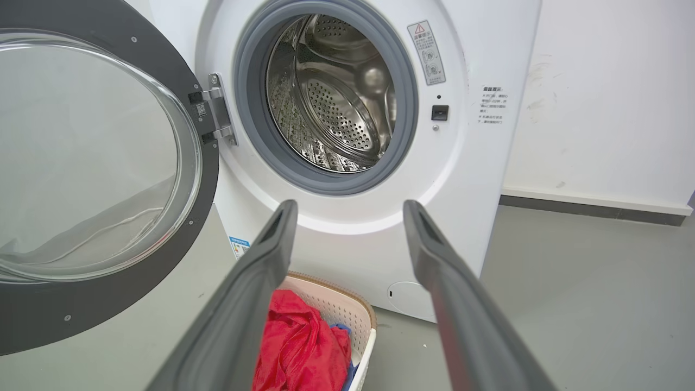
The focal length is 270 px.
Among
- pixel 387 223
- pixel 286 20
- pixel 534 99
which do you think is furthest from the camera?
pixel 534 99

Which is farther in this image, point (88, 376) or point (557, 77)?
point (557, 77)

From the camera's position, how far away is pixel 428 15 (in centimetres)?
33.3

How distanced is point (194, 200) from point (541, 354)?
0.769 metres

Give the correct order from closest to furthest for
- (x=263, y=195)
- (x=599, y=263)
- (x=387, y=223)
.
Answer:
1. (x=387, y=223)
2. (x=263, y=195)
3. (x=599, y=263)

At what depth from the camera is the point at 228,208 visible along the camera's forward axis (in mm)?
656

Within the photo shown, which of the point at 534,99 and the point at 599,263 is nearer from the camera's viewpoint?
the point at 599,263

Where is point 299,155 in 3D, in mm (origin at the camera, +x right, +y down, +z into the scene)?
(-101, -83, 599)

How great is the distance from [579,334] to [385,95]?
2.396ft

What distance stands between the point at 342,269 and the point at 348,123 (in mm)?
455

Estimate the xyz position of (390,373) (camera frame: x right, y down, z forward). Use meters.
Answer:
(0.093, 0.366, 0.534)

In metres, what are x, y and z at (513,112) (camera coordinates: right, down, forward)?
(0.212, -0.100, 0.330)

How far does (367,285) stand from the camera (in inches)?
23.70

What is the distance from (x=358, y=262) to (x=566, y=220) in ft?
2.590

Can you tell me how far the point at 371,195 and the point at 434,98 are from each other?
201mm

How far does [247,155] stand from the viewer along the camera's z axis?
0.573 meters

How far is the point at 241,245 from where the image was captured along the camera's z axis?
71.5 cm

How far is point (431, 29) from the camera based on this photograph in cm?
34.0

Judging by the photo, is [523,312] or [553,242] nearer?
[523,312]

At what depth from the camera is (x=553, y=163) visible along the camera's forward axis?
2.843 feet

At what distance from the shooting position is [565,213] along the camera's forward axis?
91.8 cm

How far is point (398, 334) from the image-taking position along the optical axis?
603 millimetres

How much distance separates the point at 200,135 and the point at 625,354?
953 millimetres
